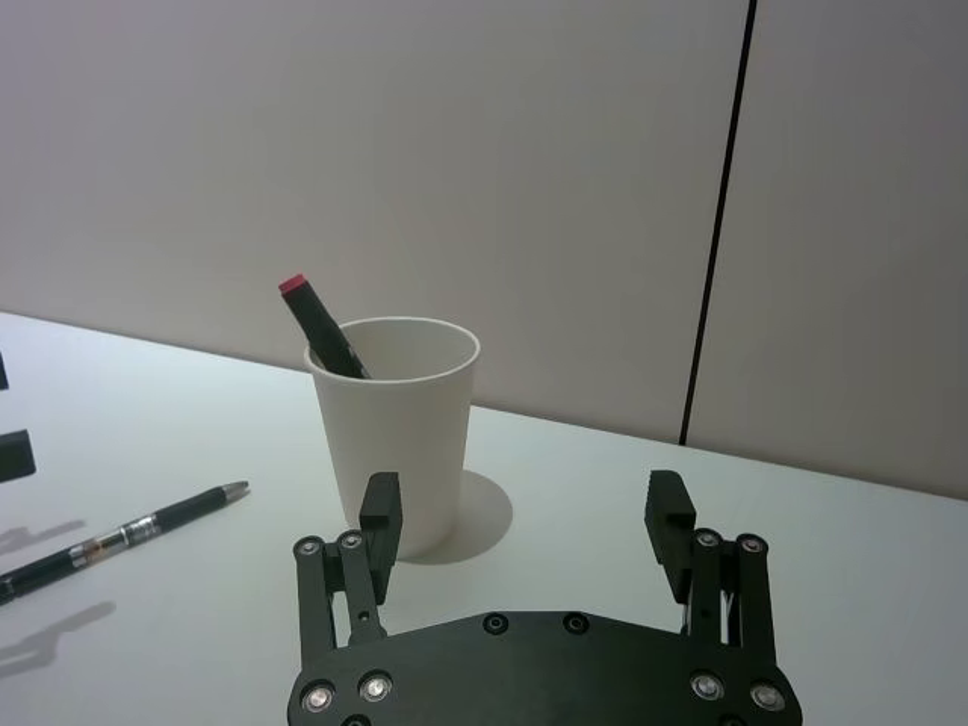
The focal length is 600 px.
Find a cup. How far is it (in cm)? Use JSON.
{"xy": [398, 419], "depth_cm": 27.6}
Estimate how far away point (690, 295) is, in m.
0.401
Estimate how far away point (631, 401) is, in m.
0.448
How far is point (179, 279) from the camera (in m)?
0.570
